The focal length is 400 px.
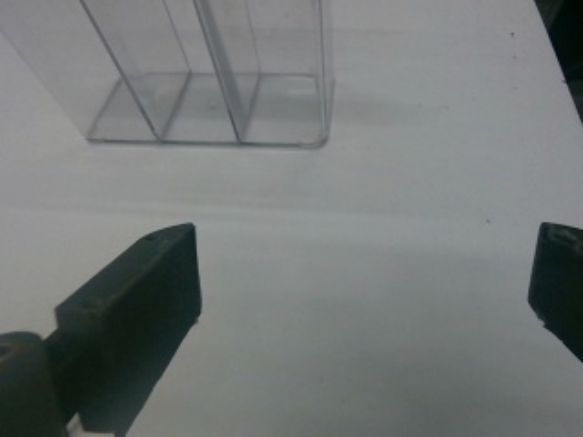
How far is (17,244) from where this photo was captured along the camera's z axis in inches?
7.25

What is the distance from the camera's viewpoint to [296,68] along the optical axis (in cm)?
16.9

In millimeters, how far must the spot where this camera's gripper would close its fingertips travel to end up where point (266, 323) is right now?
56

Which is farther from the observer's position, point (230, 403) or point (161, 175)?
point (161, 175)

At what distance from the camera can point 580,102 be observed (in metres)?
1.01

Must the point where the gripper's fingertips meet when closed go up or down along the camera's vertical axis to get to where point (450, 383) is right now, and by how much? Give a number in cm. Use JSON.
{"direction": "down", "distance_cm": 4.8}

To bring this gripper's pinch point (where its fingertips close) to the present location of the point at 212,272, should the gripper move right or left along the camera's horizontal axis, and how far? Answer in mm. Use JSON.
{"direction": "left", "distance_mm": 51}

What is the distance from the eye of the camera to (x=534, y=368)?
0.411ft

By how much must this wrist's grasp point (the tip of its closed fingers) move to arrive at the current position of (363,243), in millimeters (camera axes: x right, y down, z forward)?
(11, 4, 50)

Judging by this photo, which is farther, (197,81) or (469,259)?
(197,81)

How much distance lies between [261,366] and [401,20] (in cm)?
22.9

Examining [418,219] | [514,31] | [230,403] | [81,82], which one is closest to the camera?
[230,403]

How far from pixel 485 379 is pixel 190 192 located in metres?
0.14

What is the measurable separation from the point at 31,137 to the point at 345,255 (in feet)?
0.61

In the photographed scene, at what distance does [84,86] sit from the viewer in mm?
194

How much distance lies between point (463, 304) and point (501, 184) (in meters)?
0.06

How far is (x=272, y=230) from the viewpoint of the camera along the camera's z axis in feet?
0.56

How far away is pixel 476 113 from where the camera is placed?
197mm

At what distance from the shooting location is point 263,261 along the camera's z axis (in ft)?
0.54

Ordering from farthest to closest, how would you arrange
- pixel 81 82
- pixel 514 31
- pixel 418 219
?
pixel 514 31, pixel 81 82, pixel 418 219

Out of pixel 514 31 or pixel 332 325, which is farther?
pixel 514 31

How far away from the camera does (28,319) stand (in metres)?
0.16

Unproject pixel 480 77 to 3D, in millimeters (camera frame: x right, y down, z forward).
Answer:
(106, -79, 212)

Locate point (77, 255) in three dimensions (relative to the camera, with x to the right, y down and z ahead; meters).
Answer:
(-0.090, 0.016, 0.177)

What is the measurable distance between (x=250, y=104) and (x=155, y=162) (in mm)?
57

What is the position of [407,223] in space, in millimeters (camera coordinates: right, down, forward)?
(49, 2, 165)

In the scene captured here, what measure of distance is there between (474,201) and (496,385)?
0.251ft
